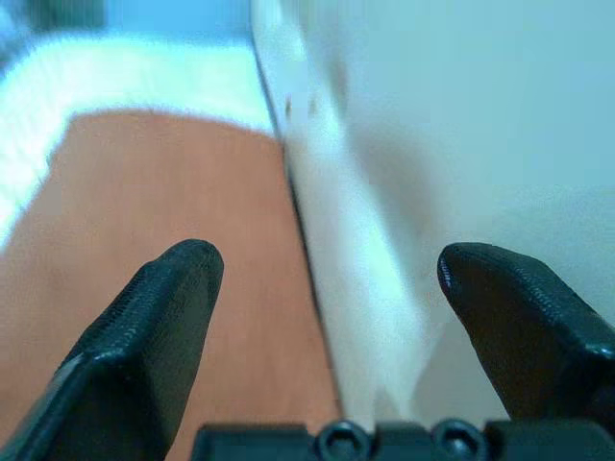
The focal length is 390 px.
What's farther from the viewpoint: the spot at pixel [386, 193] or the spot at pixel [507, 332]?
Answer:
spot at pixel [386, 193]
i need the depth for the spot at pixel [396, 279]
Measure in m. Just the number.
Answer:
0.163
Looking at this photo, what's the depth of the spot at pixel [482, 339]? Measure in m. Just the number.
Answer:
0.087
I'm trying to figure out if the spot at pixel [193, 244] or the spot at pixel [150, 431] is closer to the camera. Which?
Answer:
spot at pixel [150, 431]
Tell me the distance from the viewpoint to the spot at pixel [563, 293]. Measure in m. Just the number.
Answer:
0.071
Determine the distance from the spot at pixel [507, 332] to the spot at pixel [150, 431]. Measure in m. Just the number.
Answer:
0.068
